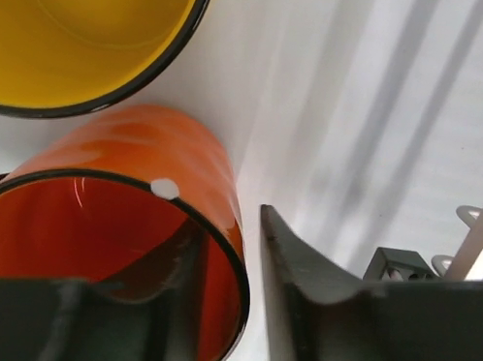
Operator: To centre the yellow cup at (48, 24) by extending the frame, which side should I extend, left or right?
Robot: Left.
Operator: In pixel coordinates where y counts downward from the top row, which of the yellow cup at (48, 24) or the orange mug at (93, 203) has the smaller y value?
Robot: The yellow cup.
